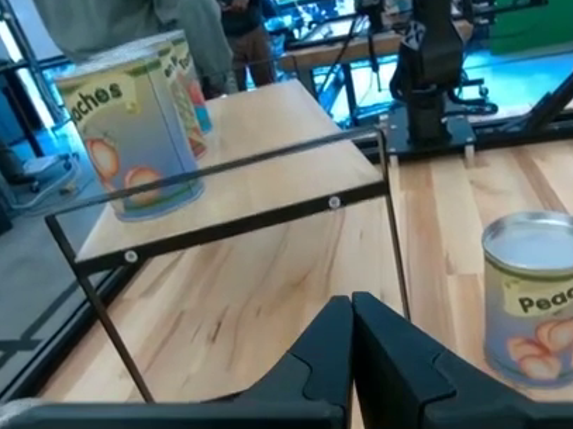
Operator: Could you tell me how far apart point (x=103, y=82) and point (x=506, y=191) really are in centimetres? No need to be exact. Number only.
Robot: 45
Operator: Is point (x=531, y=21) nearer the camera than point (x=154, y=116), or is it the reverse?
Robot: point (x=154, y=116)
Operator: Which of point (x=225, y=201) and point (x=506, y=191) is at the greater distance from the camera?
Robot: point (x=506, y=191)
